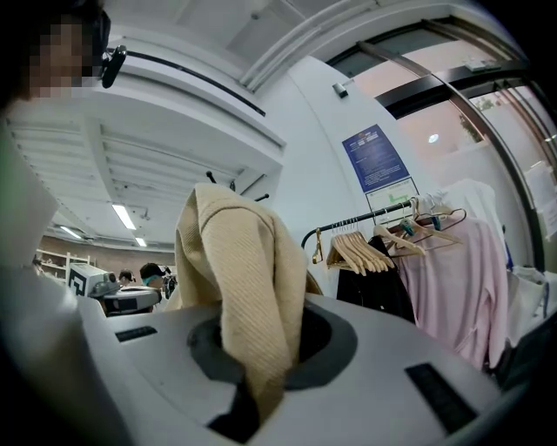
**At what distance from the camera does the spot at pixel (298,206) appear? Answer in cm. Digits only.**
111.1

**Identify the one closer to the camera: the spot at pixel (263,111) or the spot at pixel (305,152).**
spot at pixel (305,152)

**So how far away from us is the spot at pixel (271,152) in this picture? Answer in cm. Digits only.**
123.4

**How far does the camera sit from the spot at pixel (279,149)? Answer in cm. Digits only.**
137.3

